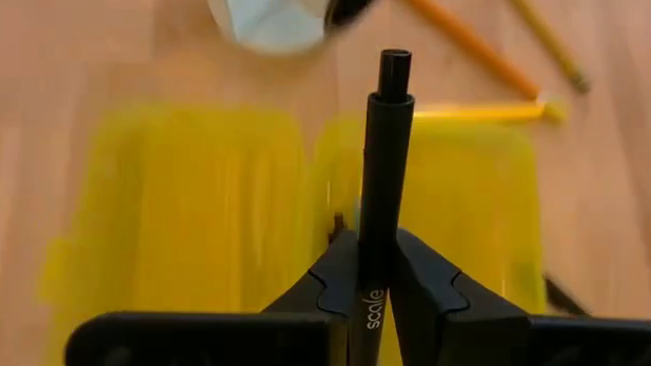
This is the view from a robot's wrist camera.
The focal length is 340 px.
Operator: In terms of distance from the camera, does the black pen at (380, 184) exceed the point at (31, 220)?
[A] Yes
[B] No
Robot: [B]
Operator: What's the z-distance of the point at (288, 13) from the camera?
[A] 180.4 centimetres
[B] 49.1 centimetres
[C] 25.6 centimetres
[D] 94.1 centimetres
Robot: [C]
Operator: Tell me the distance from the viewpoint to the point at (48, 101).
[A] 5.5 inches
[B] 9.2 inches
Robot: [B]
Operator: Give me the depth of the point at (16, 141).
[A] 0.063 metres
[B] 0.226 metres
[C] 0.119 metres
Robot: [B]
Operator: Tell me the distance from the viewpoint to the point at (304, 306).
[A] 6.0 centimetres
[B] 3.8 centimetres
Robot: [A]
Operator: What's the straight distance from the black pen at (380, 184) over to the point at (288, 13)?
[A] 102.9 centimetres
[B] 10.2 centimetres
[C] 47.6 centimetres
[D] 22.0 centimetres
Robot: [D]
